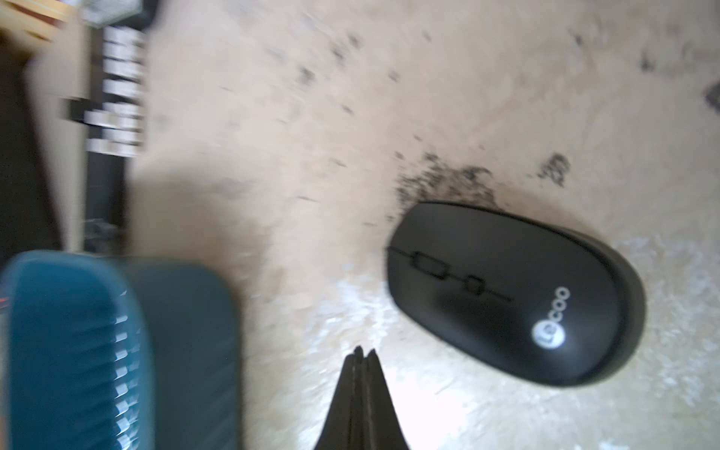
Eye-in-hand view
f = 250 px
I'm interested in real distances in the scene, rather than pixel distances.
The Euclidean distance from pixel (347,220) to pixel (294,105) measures 7.8 cm.
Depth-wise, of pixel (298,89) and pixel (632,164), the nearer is pixel (632,164).
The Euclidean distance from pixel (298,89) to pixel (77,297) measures 23.7 cm.
